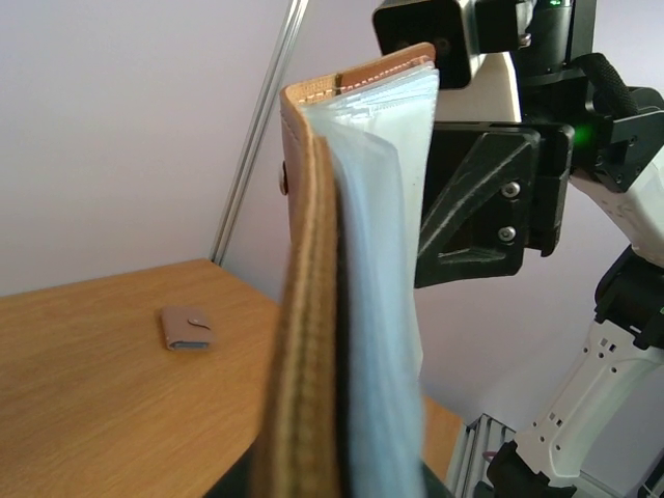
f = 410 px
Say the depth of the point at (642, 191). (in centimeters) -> 30.1 centimeters
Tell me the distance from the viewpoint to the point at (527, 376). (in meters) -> 0.789 meters
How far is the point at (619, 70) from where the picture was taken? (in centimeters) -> 66.7 centimeters
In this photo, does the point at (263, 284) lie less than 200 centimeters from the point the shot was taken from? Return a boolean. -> True
